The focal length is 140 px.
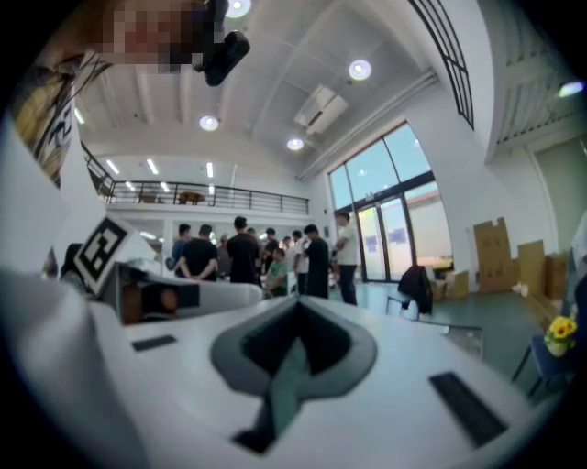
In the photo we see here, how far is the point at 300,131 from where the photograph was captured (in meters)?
4.929

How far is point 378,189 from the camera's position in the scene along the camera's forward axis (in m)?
3.720

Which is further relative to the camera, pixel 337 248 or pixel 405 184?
pixel 405 184

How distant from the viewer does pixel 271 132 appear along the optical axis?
16.062 ft

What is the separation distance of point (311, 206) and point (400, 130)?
4.344 meters

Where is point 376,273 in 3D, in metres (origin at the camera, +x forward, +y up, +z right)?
(3.726, -1.328, 2.375)

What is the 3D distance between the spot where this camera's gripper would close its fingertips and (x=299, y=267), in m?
2.466

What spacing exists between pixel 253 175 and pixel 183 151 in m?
2.872

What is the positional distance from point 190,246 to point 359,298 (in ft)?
11.235

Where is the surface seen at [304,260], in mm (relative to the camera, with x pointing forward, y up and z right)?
(2514, -577, 112)

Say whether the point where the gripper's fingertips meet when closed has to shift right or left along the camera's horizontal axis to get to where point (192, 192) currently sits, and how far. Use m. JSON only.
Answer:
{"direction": "left", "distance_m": 3.782}

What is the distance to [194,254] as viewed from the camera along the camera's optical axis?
1479 mm

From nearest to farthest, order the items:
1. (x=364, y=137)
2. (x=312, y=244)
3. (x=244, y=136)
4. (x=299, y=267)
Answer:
(x=312, y=244) → (x=299, y=267) → (x=364, y=137) → (x=244, y=136)

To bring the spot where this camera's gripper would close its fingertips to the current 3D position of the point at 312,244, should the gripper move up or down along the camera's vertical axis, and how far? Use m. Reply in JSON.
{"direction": "down", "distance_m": 0.164}

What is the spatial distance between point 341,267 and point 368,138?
406.8 cm

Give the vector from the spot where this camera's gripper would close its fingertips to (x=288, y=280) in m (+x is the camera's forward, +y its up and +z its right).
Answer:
(2.091, -0.799, -0.152)

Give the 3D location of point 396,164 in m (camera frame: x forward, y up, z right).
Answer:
(3.170, 1.847, 2.782)

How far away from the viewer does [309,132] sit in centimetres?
411.1

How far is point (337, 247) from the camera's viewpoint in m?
2.114

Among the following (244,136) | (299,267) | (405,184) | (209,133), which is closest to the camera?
(299,267)

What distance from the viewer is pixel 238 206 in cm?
465.9

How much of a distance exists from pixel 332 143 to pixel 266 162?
109.51 inches

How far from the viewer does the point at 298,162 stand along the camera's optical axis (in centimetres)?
620.8

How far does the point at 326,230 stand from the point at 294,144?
3.313 m

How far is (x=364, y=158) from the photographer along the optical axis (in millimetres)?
4127

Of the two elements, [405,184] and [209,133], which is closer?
[405,184]
